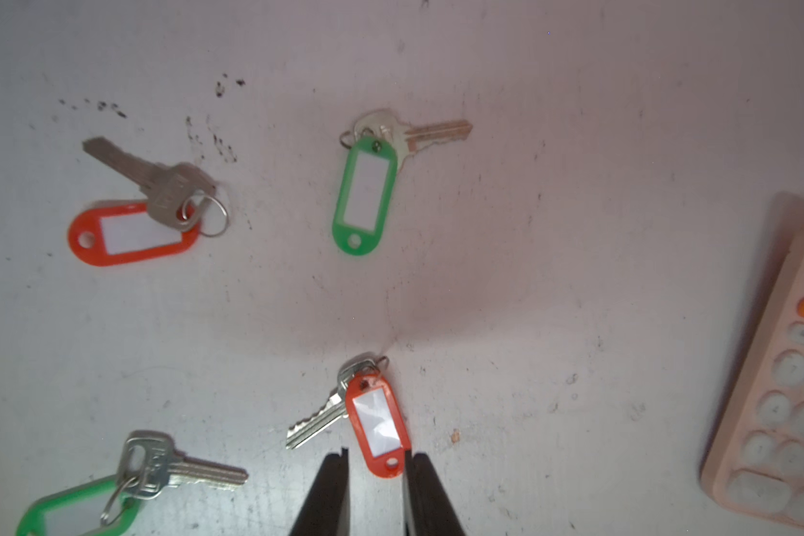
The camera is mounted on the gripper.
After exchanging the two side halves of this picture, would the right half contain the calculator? no
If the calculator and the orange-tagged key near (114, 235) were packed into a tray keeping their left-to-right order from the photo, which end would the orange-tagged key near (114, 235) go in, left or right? left
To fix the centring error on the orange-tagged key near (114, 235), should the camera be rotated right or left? left
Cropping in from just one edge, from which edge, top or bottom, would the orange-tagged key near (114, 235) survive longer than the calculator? bottom
